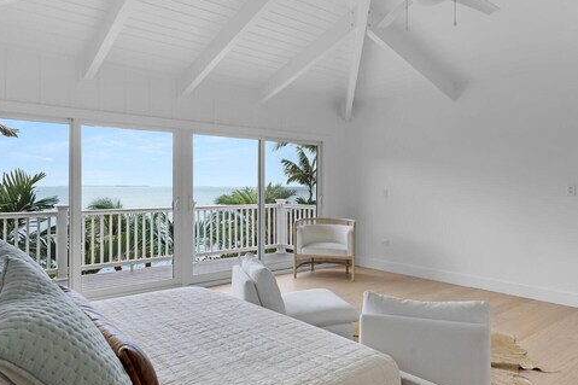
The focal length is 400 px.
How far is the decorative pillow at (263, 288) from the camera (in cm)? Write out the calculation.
Endpoints: (249, 255), (279, 312)
Physical size: about 39.8 cm
Size in pixels = sqrt((279 - 249)^2 + (312 - 255)^2) = 64 px
Distance = focal length * physical size / size in pixels = 400 * 39.8 / 64 = 248.7 cm
